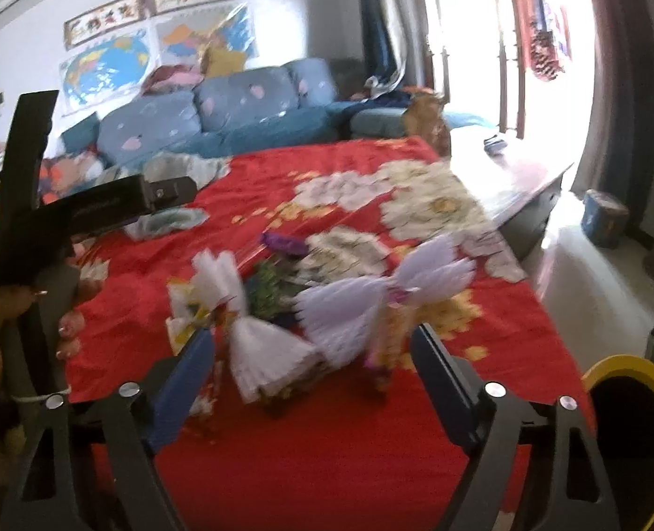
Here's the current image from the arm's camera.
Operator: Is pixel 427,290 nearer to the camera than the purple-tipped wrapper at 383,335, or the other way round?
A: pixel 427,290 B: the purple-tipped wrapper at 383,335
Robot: B
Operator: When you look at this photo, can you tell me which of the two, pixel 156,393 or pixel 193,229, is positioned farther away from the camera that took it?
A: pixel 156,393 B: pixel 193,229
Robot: B
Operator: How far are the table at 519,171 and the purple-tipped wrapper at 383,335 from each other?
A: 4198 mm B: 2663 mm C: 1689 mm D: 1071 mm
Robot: D
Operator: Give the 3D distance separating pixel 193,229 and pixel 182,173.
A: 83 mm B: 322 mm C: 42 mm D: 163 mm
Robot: D
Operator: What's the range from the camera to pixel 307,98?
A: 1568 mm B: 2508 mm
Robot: B
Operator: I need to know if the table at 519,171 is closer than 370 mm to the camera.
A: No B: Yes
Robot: A
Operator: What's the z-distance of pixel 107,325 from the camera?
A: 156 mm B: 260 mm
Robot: B
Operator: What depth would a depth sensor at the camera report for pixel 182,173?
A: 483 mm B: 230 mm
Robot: A
